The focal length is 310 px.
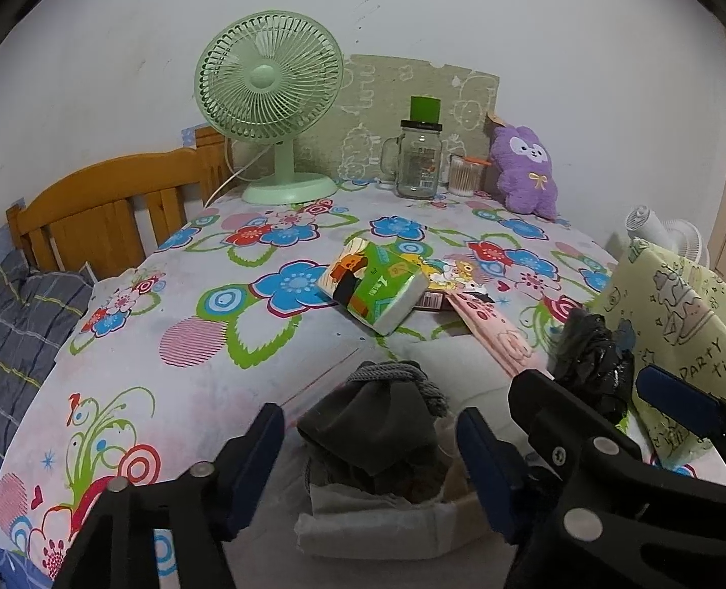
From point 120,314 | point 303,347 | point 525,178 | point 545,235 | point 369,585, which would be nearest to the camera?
point 369,585

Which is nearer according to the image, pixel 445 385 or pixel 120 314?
pixel 445 385

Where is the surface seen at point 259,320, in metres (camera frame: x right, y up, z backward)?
(-0.078, -0.019, -0.226)

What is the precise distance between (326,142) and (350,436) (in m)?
0.615

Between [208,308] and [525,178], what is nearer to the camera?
[208,308]

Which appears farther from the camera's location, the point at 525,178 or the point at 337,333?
the point at 525,178

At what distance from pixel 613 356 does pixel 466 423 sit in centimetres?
11.8

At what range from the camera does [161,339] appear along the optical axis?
20.3cm

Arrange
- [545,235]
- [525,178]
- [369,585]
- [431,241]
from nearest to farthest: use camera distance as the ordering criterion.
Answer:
[369,585] < [431,241] < [545,235] < [525,178]

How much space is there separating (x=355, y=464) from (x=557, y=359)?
0.161m

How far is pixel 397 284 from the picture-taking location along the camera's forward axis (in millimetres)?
209

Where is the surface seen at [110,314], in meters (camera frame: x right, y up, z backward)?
(-0.242, -0.011, -0.226)

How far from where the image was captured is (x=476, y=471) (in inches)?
3.11

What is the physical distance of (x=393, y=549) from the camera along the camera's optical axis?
0.297 feet

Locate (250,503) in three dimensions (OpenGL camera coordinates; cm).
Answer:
(-3.2, -5.7, -6.8)

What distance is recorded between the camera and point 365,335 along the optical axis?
0.706ft

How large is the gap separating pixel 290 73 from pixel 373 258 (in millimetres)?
310

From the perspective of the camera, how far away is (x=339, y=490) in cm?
10.1

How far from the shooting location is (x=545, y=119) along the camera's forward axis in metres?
0.541

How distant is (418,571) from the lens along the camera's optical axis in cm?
8.8

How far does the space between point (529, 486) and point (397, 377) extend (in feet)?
0.235

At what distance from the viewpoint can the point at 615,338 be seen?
0.185m

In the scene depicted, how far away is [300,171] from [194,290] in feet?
1.460
